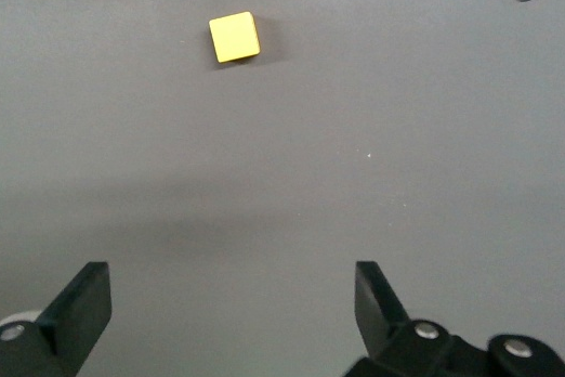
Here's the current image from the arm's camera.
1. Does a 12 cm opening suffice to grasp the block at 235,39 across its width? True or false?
true
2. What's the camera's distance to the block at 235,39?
490 mm
